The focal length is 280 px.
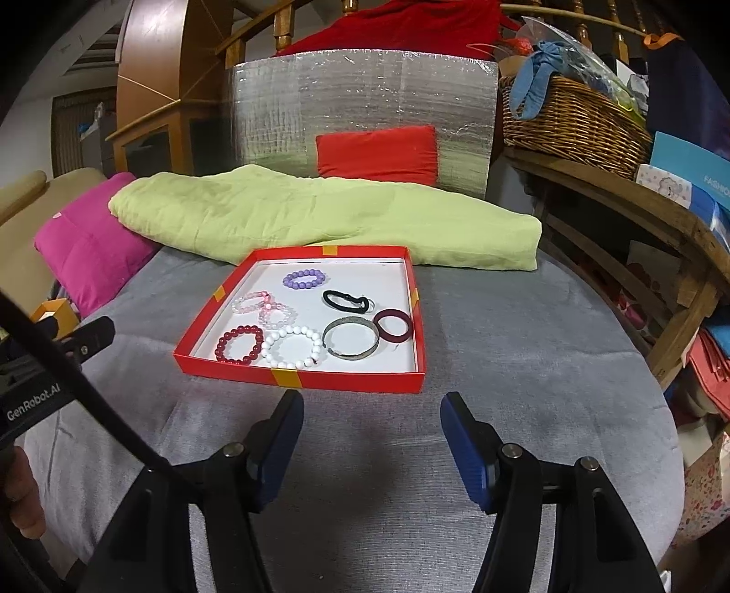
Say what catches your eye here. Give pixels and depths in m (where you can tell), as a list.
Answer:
- black hair tie (345, 300)
- purple bead bracelet (305, 279)
- white bead bracelet (293, 345)
- red tray (346, 380): 0.245 m
- dark red ring (393, 325)
- red bead bracelet (240, 344)

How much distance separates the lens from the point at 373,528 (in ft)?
0.523

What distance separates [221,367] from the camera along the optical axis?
24.7 centimetres

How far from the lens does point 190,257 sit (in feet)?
1.574

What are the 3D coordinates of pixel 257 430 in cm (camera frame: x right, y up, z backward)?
(-3.7, -3.6, -8.1)

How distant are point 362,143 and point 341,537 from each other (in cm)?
98.2

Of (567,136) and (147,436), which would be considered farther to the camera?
(567,136)

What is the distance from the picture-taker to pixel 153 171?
701mm

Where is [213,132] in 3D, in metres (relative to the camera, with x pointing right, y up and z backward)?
(-0.606, 0.728, -0.771)

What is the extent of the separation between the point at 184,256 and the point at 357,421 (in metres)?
0.502

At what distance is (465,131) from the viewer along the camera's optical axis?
760 millimetres

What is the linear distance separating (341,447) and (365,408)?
0.044 m

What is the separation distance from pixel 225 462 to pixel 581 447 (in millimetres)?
293

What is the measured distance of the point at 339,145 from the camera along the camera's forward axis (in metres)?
0.812

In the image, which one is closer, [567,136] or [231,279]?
[231,279]

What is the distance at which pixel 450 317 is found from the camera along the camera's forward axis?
353 mm

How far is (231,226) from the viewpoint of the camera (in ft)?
1.404

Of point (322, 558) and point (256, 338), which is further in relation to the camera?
point (256, 338)
